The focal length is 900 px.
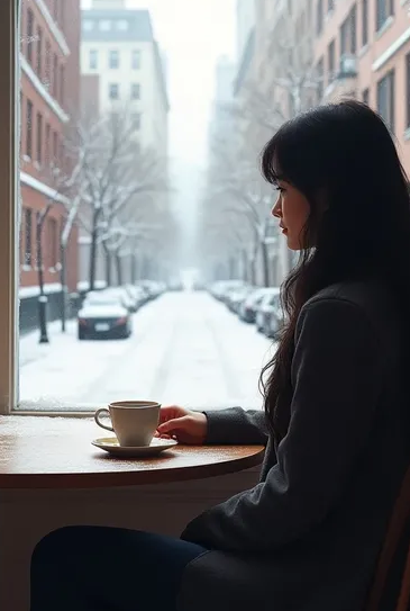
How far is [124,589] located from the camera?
138cm

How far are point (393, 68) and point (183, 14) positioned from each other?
58 cm

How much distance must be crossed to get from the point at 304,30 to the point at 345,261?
121 cm

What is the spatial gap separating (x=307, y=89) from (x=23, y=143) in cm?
78

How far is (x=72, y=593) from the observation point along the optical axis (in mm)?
1388

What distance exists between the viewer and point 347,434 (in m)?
1.25

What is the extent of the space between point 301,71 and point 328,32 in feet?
0.41

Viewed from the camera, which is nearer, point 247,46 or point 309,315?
point 309,315

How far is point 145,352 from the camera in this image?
8.26ft

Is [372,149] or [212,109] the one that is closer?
[372,149]

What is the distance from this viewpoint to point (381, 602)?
1.33 meters

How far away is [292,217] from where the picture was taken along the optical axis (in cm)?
147

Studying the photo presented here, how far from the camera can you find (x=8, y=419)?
7.03 ft

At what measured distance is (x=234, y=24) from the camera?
2.43 m

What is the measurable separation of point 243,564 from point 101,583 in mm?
225

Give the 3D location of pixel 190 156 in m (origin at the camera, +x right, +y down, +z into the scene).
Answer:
(-0.04, -0.41, 2.48)

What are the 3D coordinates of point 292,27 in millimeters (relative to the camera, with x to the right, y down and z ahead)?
(236, -748, 2420)

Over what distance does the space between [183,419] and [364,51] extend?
121 cm

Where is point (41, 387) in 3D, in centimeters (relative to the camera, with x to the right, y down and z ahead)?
(-44, 22, 243)

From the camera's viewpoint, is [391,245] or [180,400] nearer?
[391,245]

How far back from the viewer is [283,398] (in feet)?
4.91
